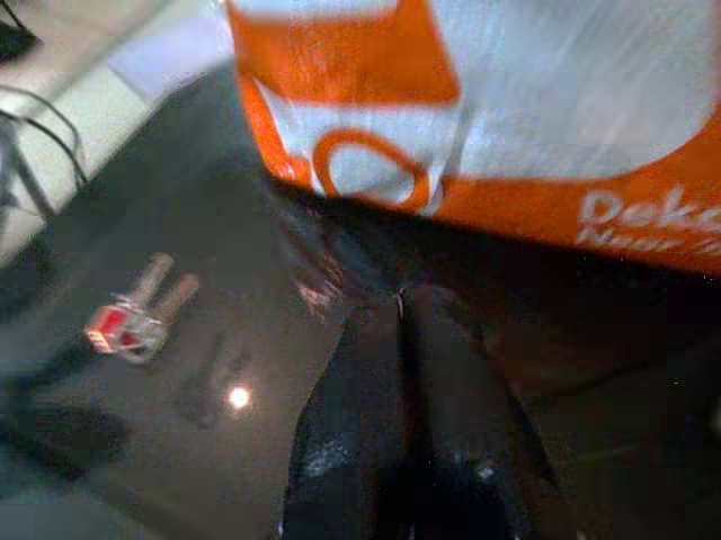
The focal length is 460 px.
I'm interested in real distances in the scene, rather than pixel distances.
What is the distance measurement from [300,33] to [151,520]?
164 mm

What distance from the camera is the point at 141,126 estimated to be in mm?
232

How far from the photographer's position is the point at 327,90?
0.514ft

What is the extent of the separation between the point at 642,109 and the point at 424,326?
93mm

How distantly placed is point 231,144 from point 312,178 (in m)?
0.054

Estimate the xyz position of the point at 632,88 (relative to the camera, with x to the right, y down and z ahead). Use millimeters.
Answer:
(70, -45, 116)

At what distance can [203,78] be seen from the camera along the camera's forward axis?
0.245m

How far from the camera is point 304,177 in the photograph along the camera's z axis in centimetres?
20.3

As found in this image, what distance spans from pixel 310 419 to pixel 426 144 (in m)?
0.116

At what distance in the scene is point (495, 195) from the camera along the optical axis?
0.165m

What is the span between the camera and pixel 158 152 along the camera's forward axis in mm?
223

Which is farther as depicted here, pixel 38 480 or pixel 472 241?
pixel 472 241

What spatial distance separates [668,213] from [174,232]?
0.190 m

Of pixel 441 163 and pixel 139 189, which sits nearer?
pixel 441 163

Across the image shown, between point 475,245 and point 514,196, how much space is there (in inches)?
1.52

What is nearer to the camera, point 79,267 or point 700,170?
point 700,170

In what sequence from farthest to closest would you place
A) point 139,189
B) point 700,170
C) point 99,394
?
point 139,189 → point 99,394 → point 700,170

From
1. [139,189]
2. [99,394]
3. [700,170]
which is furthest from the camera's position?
[139,189]

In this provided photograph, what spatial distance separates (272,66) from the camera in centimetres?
16.3

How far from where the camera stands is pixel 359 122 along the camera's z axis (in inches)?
6.33

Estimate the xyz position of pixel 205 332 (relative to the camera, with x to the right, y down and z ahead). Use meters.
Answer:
(-0.060, 0.027, 0.177)

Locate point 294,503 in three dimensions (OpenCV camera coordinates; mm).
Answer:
(-8, 29, 55)

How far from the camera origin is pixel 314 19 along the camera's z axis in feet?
0.453
